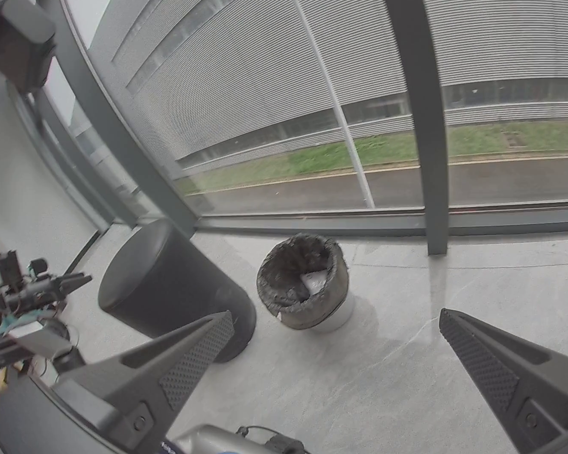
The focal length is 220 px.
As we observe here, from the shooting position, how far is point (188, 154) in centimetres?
98.4

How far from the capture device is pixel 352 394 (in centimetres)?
47.5

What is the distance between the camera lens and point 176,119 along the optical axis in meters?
0.845

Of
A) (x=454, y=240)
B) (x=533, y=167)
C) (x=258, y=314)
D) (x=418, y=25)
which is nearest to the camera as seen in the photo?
(x=418, y=25)

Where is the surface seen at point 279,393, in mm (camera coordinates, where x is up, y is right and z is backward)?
(-477, -31, -572)

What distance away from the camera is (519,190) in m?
0.427

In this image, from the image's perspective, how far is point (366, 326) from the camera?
579 millimetres

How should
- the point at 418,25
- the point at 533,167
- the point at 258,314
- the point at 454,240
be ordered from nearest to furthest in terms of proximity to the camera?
the point at 418,25 < the point at 533,167 < the point at 454,240 < the point at 258,314

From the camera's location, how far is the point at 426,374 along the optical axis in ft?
1.342

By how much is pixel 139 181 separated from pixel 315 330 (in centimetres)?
117.8

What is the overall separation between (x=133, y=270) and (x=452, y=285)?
0.862 m

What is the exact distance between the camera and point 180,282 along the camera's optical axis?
570 mm

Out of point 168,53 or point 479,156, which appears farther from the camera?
point 168,53

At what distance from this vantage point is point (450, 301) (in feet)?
1.576

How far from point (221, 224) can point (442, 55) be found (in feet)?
4.093

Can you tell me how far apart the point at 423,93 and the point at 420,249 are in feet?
1.667

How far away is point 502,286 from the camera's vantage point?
1.337ft

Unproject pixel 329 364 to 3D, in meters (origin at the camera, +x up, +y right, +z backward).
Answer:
(-0.383, 0.110, -0.560)

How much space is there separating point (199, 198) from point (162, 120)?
484mm

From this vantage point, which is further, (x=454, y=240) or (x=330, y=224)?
(x=330, y=224)

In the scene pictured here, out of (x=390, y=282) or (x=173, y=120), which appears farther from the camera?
(x=173, y=120)

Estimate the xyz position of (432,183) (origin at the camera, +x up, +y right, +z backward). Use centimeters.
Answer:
(9.2, 32.5, -41.2)

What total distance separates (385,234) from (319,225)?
0.271 metres
